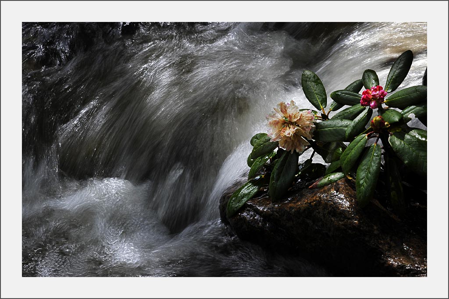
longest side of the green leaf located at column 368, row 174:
12 centimeters
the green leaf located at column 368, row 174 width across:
4 centimeters
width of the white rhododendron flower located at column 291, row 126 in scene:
10 centimeters
